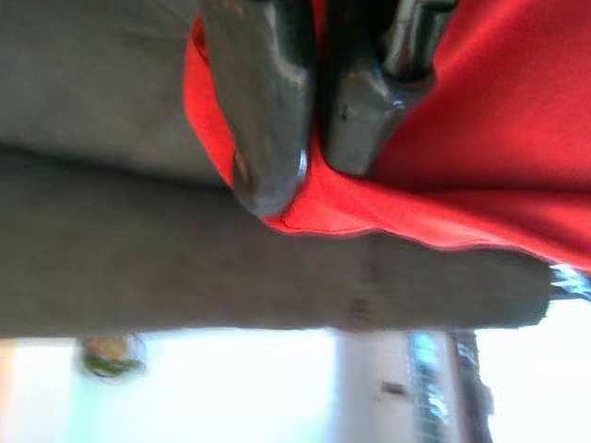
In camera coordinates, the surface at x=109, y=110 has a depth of 18 in.
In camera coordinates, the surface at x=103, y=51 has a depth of 17 in.
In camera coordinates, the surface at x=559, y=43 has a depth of 4 in.
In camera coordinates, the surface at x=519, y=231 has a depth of 4 in.
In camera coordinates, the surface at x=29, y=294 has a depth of 16 in.
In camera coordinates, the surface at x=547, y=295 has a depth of 36 in.
